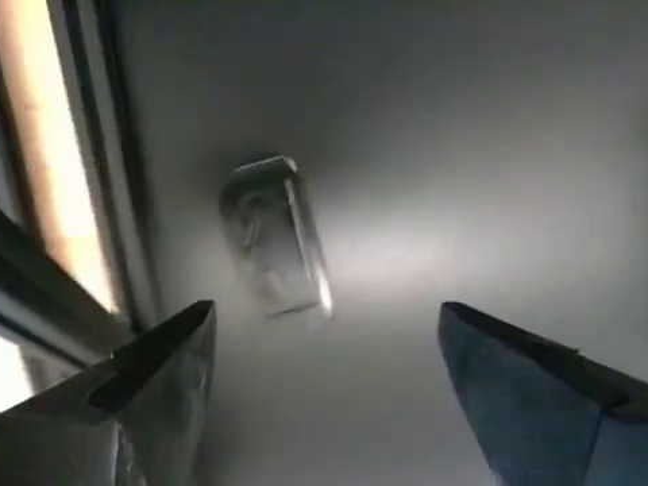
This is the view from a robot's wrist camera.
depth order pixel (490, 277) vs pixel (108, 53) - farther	pixel (490, 277)
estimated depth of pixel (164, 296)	229 millimeters
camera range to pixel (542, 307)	263 millimeters
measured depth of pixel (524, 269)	256 millimeters
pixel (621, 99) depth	241 millimeters
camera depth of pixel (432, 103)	227 millimeters
